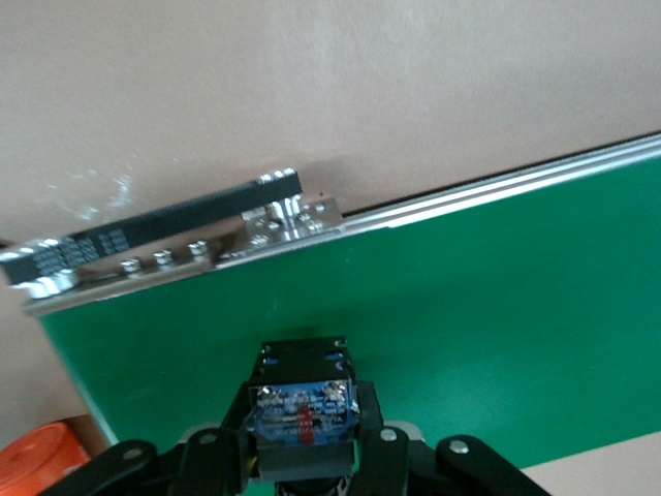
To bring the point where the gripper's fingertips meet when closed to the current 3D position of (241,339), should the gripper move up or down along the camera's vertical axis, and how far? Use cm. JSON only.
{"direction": "up", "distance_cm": 2.5}

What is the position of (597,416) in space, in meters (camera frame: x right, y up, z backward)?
(0.133, -0.083, -0.201)

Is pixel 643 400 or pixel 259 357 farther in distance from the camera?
pixel 643 400

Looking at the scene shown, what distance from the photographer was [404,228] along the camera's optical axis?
0.163 m

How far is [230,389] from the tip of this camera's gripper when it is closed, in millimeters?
39

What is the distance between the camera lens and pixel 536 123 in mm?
225

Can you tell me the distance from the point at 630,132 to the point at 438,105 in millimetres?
118

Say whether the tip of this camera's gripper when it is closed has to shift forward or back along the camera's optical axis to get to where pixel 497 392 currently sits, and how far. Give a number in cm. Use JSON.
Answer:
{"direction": "forward", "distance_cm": 2.7}

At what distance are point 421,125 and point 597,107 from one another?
103mm

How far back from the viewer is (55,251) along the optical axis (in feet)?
0.517

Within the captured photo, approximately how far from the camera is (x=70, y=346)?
0.553ft

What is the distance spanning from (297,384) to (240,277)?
54 millimetres

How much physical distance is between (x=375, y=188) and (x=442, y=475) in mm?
155

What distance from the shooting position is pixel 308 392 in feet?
0.426

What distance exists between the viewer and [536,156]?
231 millimetres

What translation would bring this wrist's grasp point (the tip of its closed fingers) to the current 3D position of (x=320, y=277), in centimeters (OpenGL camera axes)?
(0.5, 5.2, -0.2)

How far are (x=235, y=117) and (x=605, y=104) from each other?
207mm

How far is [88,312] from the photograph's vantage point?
0.164 metres

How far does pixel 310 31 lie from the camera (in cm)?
19.9

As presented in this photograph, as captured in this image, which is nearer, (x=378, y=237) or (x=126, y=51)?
(x=378, y=237)

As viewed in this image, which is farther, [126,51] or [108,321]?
[126,51]

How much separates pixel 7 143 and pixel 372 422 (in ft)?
0.726

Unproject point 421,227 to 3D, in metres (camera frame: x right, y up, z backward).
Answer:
(0.036, 0.010, -0.163)

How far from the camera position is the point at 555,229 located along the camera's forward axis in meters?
0.169

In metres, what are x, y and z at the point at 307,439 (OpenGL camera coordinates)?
(-0.008, -0.059, -0.125)
